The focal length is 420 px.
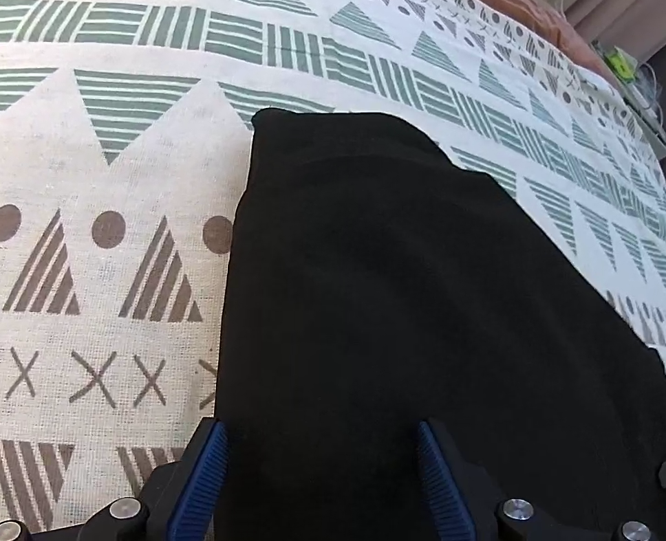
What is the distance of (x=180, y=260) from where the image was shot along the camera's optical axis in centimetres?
15.3

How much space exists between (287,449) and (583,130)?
21.75 inches

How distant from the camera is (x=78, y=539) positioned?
0.180ft

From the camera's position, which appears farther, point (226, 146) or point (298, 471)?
point (226, 146)

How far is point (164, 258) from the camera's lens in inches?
5.93

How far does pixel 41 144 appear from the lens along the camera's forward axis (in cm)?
14.9

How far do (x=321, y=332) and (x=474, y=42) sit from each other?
0.45m

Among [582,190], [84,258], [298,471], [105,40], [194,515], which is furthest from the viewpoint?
[582,190]

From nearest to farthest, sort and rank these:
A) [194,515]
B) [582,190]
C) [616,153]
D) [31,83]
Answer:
1. [194,515]
2. [31,83]
3. [582,190]
4. [616,153]

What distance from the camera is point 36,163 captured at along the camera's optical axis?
5.66 inches

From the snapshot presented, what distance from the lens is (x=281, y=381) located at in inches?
5.02

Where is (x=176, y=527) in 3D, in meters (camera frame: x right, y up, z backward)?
(-0.030, -0.049, -0.066)

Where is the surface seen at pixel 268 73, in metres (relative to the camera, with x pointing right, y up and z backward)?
(-0.037, 0.119, -0.232)

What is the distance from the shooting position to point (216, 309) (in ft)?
0.49

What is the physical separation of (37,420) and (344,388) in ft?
0.33

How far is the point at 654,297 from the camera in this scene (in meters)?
0.38

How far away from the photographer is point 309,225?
161 mm

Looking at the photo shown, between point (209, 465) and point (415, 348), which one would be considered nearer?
point (209, 465)

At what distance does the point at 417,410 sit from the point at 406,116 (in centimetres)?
20.9

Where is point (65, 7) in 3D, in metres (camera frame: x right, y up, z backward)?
(-0.170, 0.180, -0.195)

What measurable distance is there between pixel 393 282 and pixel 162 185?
103 millimetres

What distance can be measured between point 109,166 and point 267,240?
79mm

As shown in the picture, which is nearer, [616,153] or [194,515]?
[194,515]
